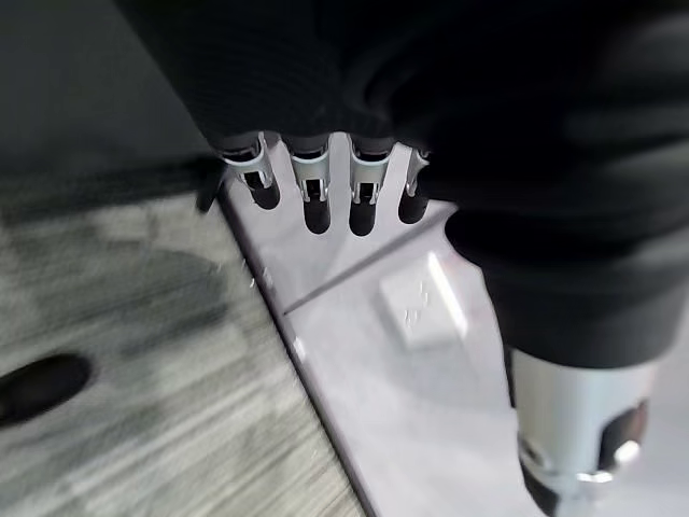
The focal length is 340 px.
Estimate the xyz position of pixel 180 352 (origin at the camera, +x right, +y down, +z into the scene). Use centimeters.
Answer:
(-29.2, 12.7, 57.4)

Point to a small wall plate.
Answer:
(422, 303)

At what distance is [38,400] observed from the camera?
18.04 inches

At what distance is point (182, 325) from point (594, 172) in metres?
0.64

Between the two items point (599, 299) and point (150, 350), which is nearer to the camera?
point (599, 299)

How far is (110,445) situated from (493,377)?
0.54 meters

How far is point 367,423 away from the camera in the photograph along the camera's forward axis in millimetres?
548

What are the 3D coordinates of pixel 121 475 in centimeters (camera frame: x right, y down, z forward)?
(-33.6, 28.7, 49.1)

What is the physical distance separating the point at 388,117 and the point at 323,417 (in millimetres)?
671

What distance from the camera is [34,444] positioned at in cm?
45.3

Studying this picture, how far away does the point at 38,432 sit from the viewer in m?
0.46

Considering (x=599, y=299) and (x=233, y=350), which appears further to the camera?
(x=233, y=350)

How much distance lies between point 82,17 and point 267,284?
18.83 inches

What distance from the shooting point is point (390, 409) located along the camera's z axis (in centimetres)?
48.8

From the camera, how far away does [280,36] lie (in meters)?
0.05

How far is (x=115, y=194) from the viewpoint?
58.6cm

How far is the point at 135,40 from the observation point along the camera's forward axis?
0.728 ft

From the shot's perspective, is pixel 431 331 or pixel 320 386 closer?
pixel 431 331
